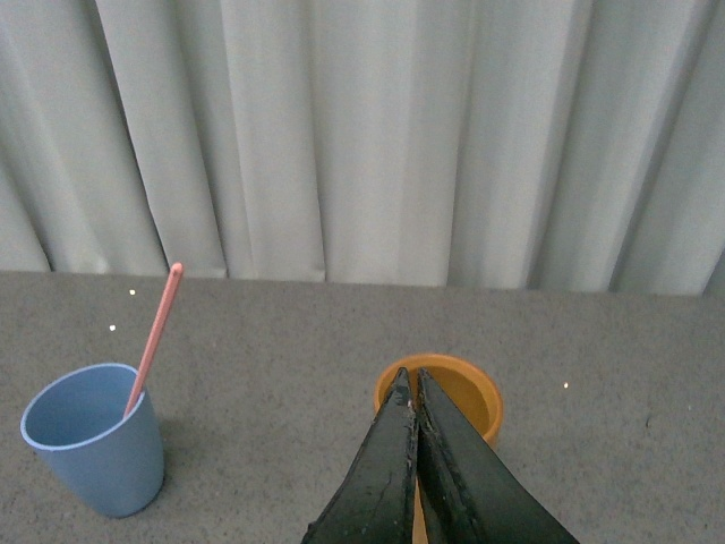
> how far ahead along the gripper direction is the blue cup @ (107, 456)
0.129 metres.
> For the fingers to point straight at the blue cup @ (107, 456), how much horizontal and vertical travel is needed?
0.185 metres to the left, then 0.192 metres down.
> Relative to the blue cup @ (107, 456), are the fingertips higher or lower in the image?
Higher.
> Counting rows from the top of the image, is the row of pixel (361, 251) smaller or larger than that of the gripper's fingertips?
Smaller.
